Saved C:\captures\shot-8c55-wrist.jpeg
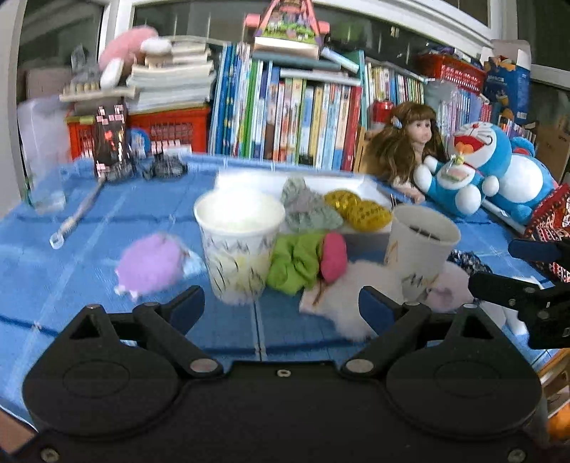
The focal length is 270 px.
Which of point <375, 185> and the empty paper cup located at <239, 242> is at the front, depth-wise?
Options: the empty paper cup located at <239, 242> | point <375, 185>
the empty paper cup located at <239, 242>
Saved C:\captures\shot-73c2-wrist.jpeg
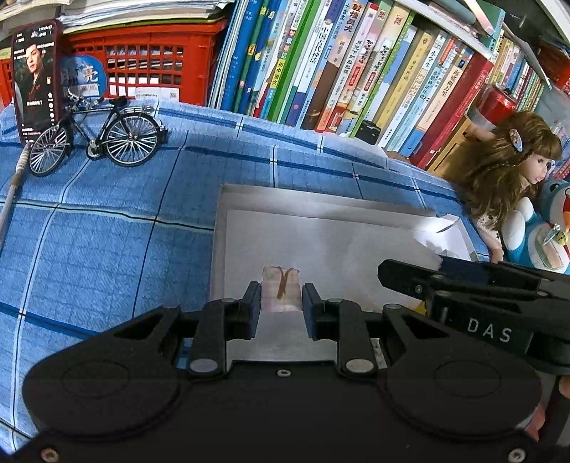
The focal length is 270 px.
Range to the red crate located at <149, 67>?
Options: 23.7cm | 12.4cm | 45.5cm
23.7cm
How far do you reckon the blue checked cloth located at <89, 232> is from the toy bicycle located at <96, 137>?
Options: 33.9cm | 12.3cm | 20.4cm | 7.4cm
12.3cm
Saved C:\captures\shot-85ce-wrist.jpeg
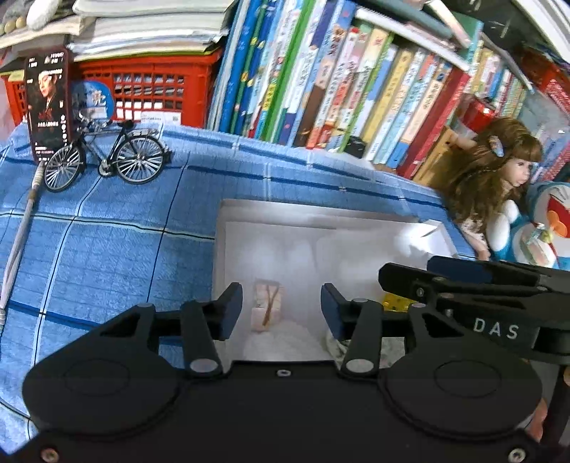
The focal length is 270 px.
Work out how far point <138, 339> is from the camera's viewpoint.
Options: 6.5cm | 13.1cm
6.5cm
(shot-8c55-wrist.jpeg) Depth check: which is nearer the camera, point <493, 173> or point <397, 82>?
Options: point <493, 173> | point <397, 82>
point <493, 173>
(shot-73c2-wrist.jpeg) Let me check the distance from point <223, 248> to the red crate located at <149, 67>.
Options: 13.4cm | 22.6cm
22.6cm
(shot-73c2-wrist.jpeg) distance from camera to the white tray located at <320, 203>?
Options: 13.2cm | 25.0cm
25.0cm
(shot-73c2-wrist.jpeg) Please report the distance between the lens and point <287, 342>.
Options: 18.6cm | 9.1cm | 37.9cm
18.6cm
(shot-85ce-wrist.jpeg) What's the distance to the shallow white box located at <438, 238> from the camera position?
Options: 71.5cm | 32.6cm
32.6cm
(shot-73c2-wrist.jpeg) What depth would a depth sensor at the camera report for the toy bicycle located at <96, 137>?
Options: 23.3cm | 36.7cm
23.3cm
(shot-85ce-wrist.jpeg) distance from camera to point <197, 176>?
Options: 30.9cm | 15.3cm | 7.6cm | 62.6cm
30.9cm
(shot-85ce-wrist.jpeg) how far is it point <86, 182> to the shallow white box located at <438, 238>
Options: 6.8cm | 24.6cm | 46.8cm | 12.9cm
46.8cm
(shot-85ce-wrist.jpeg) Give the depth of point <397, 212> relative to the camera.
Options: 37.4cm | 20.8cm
37.4cm
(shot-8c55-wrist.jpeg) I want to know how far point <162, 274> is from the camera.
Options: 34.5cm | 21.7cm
21.7cm
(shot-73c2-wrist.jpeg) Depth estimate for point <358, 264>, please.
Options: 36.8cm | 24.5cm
24.5cm
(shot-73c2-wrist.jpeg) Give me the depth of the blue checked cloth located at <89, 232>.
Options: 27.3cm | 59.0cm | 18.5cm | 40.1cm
18.5cm
